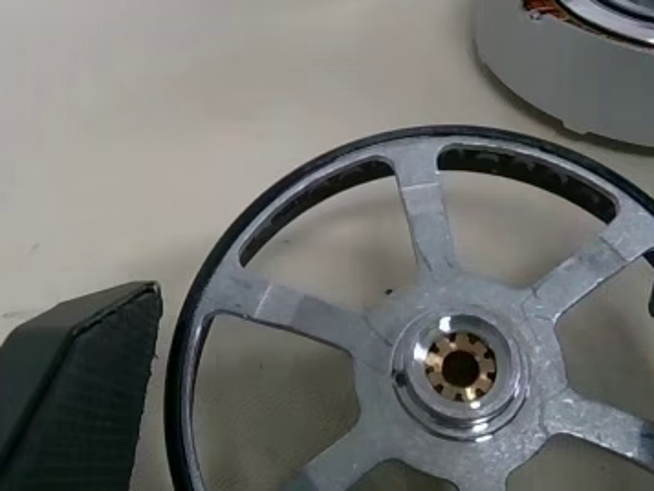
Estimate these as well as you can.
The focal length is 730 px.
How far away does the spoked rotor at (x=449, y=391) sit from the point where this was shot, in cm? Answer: 10.0 cm.
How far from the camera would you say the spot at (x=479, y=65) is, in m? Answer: 0.191 m.
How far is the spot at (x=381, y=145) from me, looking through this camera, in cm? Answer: 11.9 cm.
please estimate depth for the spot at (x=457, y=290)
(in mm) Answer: 107 mm.
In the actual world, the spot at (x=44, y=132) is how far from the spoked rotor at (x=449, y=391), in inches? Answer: 4.8 in.
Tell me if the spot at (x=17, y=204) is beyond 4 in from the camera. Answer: Yes.
